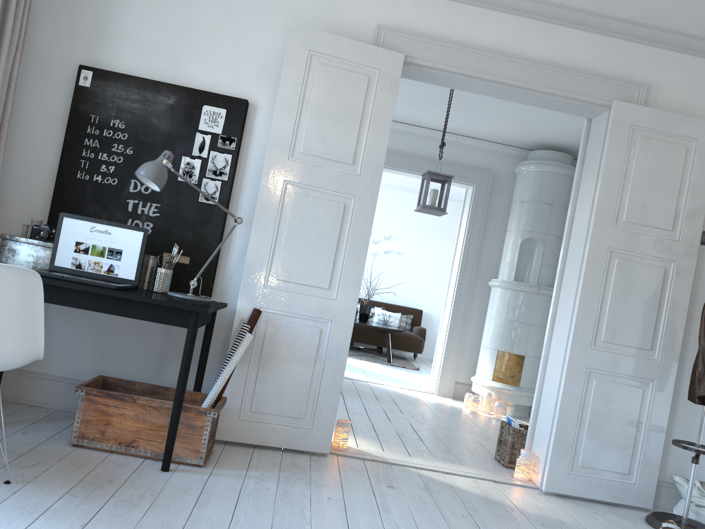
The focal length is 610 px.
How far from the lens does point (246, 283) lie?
3.34 metres

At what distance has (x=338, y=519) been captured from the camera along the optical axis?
2585mm

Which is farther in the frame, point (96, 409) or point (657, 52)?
point (657, 52)

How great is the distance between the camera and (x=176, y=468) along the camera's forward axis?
283cm

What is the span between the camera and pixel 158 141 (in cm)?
342

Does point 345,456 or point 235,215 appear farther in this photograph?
point 345,456

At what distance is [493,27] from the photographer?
3.63 m

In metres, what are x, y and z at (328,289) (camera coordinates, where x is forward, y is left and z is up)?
(3.45, 0.14, -0.08)

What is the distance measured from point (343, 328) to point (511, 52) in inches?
75.3

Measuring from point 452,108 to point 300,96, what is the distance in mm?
2739

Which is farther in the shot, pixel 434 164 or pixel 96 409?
pixel 434 164

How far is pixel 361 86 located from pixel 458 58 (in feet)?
2.03

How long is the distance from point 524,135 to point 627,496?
12.3 ft

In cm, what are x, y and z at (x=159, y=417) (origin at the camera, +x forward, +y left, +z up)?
(288, 91, -67)

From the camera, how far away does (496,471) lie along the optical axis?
151 inches

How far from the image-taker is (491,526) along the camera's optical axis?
9.34 feet

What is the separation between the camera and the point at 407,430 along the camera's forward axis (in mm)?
4564

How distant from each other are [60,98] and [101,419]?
1830mm

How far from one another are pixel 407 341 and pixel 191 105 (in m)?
6.78

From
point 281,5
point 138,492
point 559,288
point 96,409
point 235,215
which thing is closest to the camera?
point 138,492

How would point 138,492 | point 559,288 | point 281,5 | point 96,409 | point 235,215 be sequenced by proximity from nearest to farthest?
1. point 138,492
2. point 96,409
3. point 235,215
4. point 281,5
5. point 559,288

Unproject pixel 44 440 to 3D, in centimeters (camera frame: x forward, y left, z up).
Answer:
(286, 144, -77)

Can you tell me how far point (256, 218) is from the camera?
334 cm
